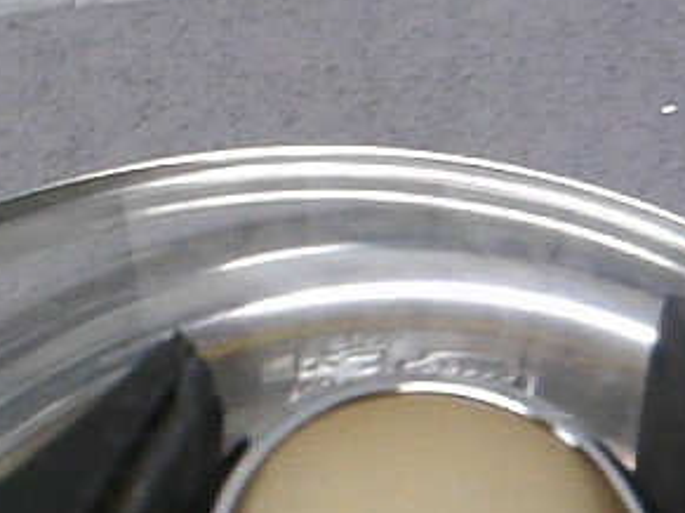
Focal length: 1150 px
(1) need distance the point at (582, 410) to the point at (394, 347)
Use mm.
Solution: 35 millimetres.
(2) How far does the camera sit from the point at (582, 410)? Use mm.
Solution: 201 millimetres.
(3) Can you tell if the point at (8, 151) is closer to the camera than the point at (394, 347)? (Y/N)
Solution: N.
